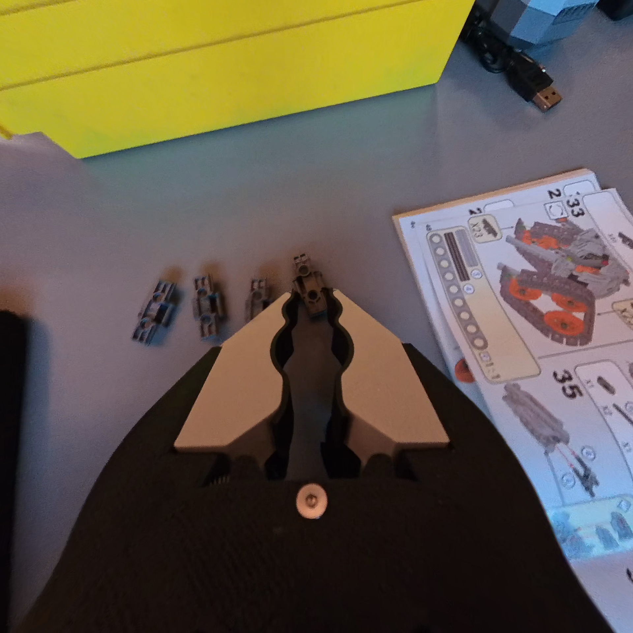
**please estimate depth for the spot at (593, 205)
Reply in plain English.**
Maybe 159 mm.

**Okay, the spot at (570, 609) versus the spot at (11, 202): which one's closer to the camera? Reply in plain English.**
The spot at (570, 609) is closer.

**In three-dimensional space, how far apart are the spot at (12, 365) and the spot at (610, 180)? Reply in plain English.**
roughly 368 mm

**Estimate the distance from the camera to the spot at (433, 121). Reply in plain English.**
Roughly 183 mm from the viewpoint.

**What's the straight distance from the spot at (11, 202) over to the spot at (570, 609)? Reply in plain English.**
Close to 314 mm.

**How far is the spot at (610, 180) from me, looking through this camera? Reply in plain English.**
Somewhere near 164 mm.

**does the camera sit more than 240 mm from the spot at (195, 298)
(yes/no)**
No

